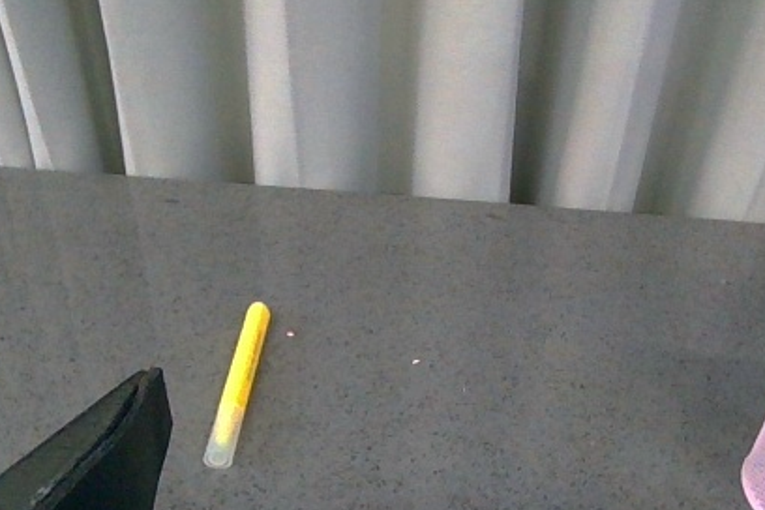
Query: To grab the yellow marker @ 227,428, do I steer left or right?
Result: left
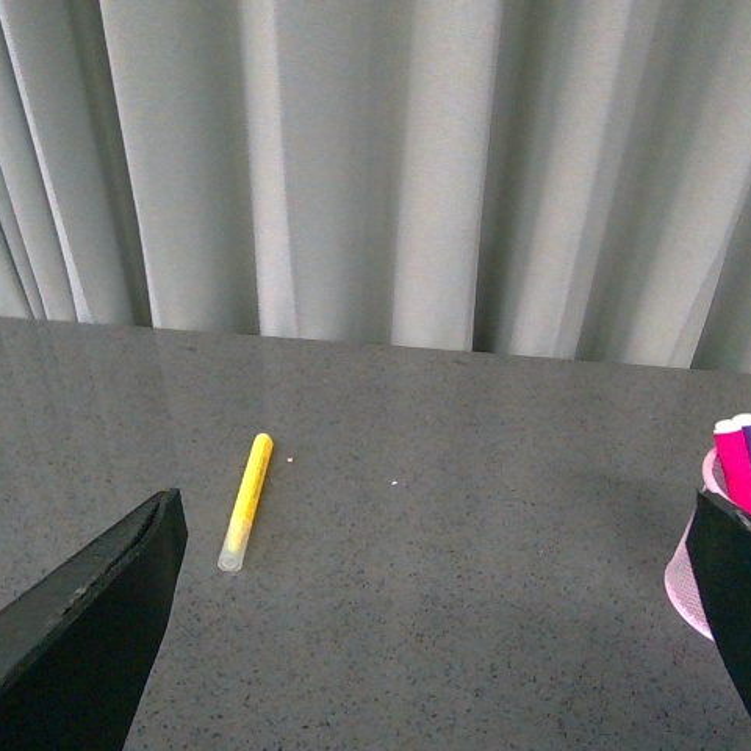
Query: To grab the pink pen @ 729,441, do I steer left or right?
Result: right
